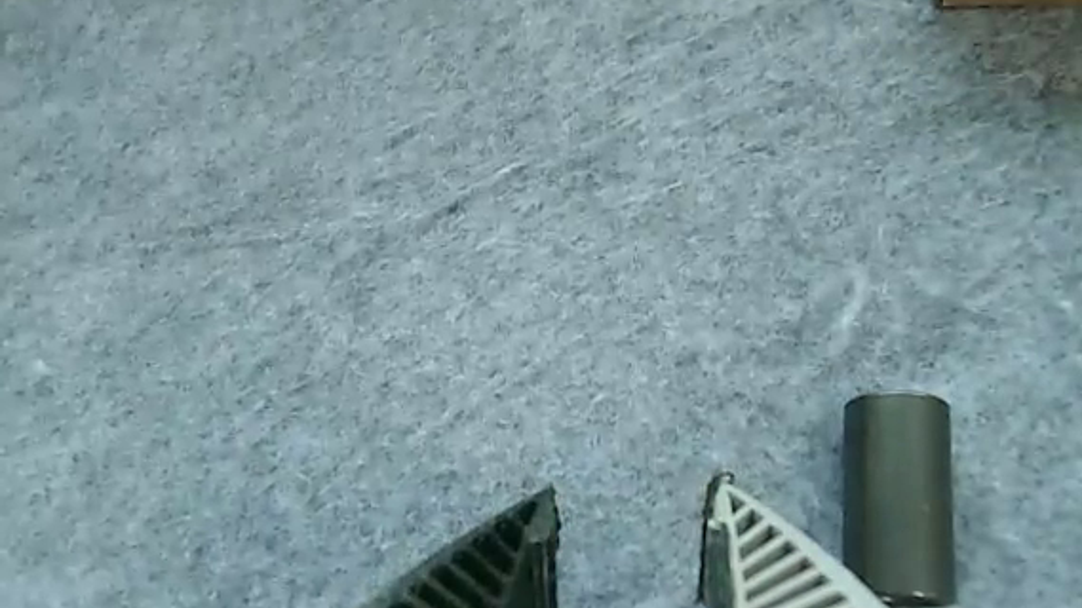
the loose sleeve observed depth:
139 mm
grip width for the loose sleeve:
17 mm
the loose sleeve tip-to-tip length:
34 mm
